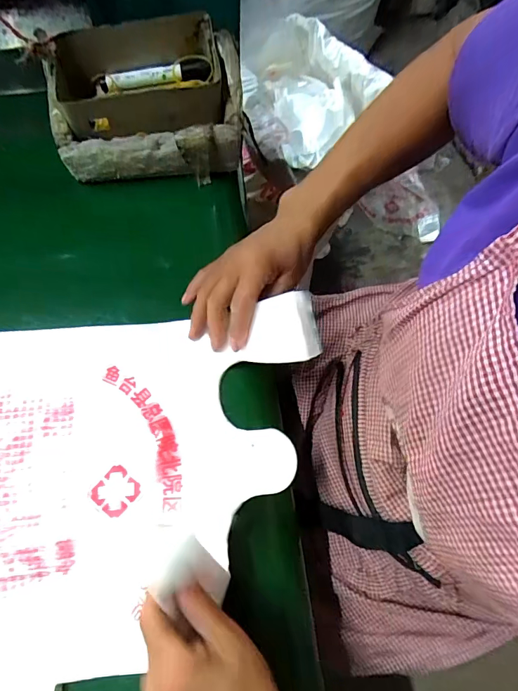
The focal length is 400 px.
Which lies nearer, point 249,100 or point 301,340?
point 301,340

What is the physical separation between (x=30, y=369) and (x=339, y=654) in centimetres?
43.5

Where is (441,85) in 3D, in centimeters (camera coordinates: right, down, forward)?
(14.8, -21.2, 36.3)

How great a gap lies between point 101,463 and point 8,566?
0.110 meters

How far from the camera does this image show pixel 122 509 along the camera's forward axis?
1.064ft

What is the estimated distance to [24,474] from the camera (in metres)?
0.334

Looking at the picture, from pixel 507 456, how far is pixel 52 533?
336 mm

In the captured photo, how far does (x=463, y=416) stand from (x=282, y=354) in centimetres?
14.1

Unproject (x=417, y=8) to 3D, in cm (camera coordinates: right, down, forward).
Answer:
(53.2, -113.7, 151.5)

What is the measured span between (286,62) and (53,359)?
76.3 centimetres

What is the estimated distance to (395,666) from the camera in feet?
1.358

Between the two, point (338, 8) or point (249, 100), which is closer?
point (249, 100)

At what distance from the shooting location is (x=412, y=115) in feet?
1.227

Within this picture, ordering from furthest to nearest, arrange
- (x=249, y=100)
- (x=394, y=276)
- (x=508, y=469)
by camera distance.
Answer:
(x=394, y=276)
(x=249, y=100)
(x=508, y=469)

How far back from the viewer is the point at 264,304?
0.343 m

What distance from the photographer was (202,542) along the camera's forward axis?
314 mm

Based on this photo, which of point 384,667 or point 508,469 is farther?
point 384,667

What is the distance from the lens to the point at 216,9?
1.607 ft

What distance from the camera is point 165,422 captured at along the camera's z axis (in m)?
0.361

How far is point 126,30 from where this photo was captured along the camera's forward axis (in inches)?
17.48

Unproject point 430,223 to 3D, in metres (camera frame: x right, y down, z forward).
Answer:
(0.488, -0.344, 1.237)

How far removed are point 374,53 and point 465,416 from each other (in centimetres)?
167.6

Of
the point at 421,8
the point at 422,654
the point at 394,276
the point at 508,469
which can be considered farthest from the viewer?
the point at 421,8
